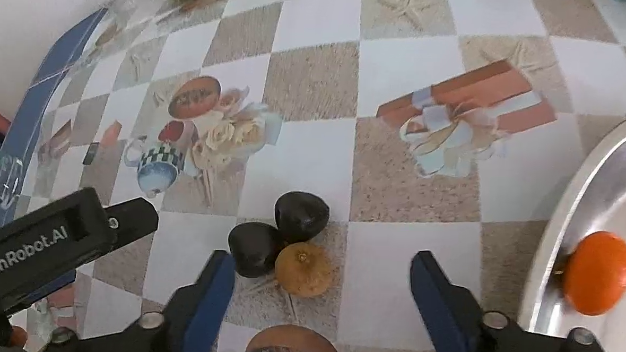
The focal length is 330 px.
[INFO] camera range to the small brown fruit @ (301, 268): 0.14 m
